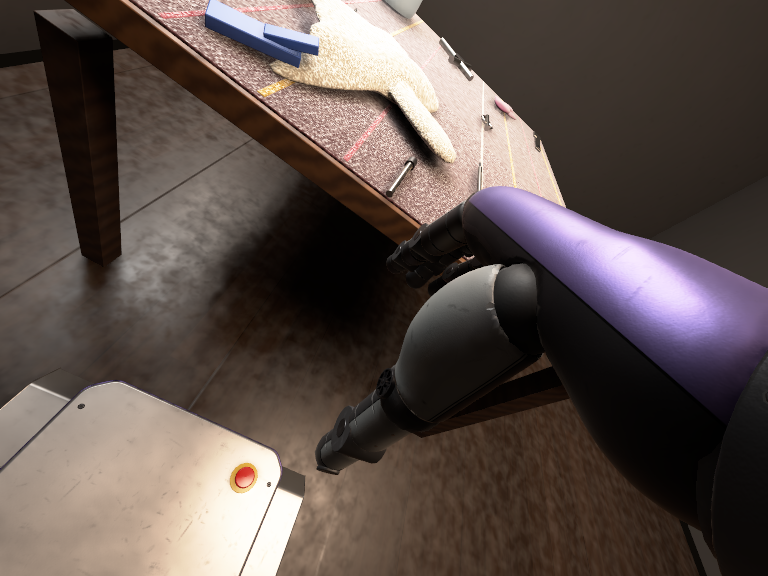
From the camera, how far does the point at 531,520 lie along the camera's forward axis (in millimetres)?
1228

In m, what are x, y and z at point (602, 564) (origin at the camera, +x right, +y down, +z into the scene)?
(0.951, 1.203, 1.324)

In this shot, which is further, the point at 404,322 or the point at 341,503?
the point at 404,322

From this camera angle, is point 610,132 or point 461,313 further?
point 610,132

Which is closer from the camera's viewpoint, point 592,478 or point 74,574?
point 74,574

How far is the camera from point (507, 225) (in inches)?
5.73

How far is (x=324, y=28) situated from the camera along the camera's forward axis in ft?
1.765

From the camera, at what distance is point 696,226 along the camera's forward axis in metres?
2.891

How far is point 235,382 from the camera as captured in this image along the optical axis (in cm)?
87.9

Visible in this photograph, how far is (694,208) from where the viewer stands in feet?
9.627

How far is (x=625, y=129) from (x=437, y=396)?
354.6 cm

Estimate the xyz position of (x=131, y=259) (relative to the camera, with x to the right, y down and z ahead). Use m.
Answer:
(-0.738, -0.083, 0.890)

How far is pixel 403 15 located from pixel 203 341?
143.8 cm

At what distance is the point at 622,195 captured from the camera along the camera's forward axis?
9.859 feet

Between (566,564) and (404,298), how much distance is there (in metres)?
1.255

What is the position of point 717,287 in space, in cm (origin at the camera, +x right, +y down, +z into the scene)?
(8.4, 0.0, 7.6)

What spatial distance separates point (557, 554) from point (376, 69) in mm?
1768

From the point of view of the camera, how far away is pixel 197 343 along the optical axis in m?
0.875

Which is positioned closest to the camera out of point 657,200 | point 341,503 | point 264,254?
point 341,503

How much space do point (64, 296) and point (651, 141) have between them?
3.888m

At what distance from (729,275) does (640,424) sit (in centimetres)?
4.8

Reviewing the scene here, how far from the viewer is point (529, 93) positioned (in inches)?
103.46

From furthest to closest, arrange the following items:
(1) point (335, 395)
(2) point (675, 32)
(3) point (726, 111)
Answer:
(3) point (726, 111) > (2) point (675, 32) > (1) point (335, 395)
